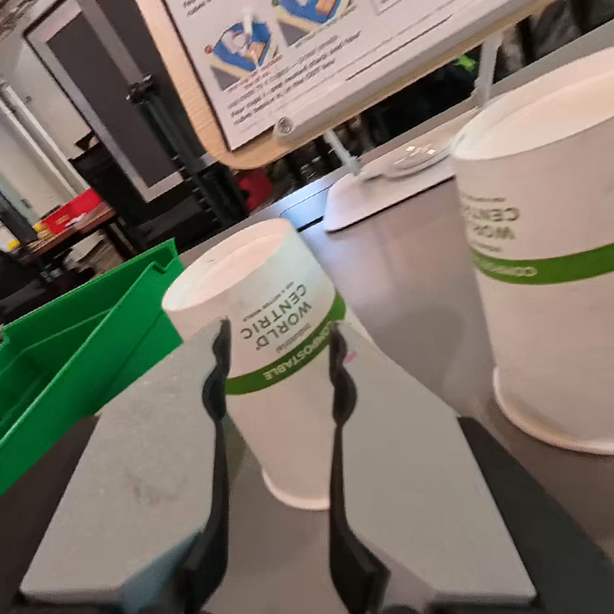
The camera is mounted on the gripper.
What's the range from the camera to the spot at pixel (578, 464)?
0.168 m
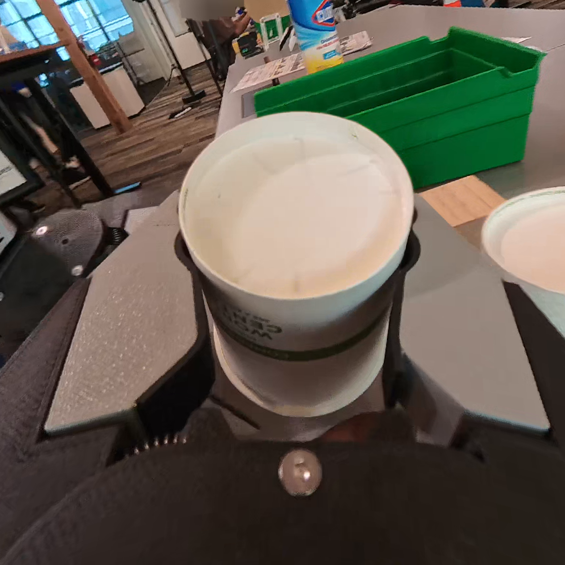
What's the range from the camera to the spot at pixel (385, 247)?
0.090 m
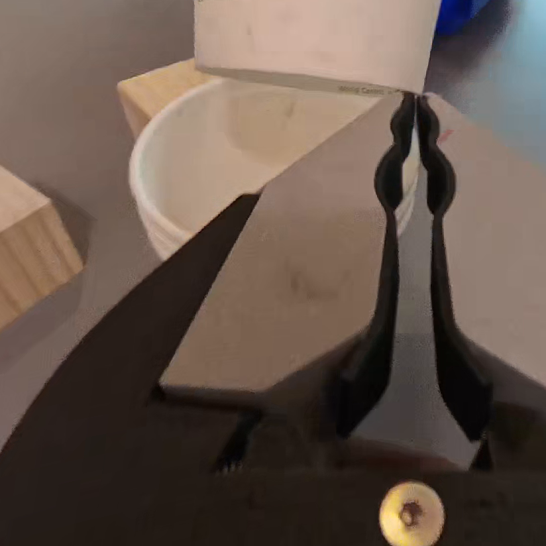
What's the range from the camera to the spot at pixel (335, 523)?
0.056 m
